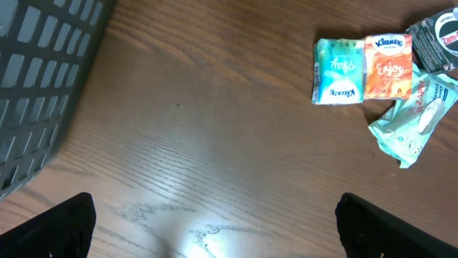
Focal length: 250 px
What planar nudge makes the fingers point straight at the orange Kleenex pack @ (388, 46)? 0.199 m to the right, then 0.023 m up
How much approach distance remains between the fingertips and the orange Kleenex pack @ (388, 46)? 0.218 m
Tell me how far into the scene the teal wipes packet @ (402, 130) sits, measured from the camera. 0.283 m
which direction should the robot hand go, and how much, to face the grey plastic basket @ (35, 21) straight on 0.131 m to the left, then 0.057 m up
Depth of the grey plastic basket @ (35, 21) from the viewer? 0.183 m
Where does the teal wipes packet @ (402, 130) sit laterally compared with the fingertips? 0.216 m to the right
